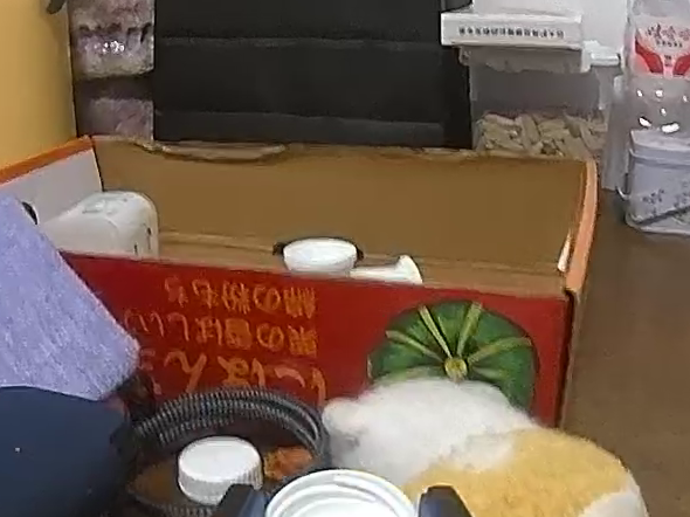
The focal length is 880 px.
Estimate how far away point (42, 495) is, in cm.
20.7
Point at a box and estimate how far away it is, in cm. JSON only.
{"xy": [499, 233], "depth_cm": 50.6}
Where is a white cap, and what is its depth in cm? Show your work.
Position in the image: (207, 460)
Edges: (179, 484), (256, 450)
Apparent size = sqrt((256 - 179)**2 + (484 - 450)**2) = 84 px
Actual size ~ 3.0 cm
Distance from the camera = focal length * actual size / apparent size = 880 * 3.0 / 84 = 31.4 cm
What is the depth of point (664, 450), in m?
0.322
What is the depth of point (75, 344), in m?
0.294
